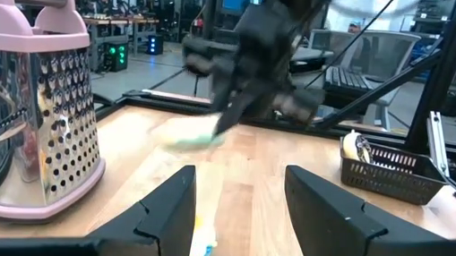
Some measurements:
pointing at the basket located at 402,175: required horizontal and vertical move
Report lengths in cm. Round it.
29 centimetres to the right, 17 centimetres down
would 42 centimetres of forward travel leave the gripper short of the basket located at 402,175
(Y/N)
N
